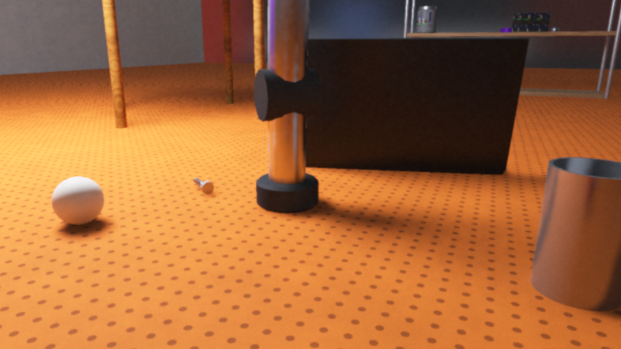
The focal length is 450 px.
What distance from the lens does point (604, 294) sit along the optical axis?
1.211ft

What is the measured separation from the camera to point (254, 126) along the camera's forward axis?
1180 mm

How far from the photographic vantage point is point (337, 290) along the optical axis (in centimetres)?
39.7

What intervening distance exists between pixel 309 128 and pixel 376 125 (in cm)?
11.2

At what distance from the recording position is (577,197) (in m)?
0.358

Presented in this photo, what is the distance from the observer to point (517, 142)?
3.303ft

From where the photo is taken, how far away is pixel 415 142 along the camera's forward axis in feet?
2.455

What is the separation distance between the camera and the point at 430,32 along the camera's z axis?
81.50 inches

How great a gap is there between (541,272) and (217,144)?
2.331 feet

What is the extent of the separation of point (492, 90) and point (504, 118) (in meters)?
0.050

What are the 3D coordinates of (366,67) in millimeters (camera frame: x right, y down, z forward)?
(87, -168, 709)

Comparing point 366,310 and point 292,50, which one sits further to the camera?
point 292,50

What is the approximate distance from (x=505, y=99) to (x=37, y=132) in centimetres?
104.9

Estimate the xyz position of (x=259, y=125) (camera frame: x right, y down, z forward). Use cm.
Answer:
(-13.7, -13.3, 120.4)

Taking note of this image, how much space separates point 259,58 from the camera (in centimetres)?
124.4

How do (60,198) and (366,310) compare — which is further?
(60,198)

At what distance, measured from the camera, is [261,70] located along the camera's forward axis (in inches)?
21.49

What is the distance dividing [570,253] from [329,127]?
1.466ft

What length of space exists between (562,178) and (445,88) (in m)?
0.368

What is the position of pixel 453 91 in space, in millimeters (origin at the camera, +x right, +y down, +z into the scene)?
(222, -130, 708)
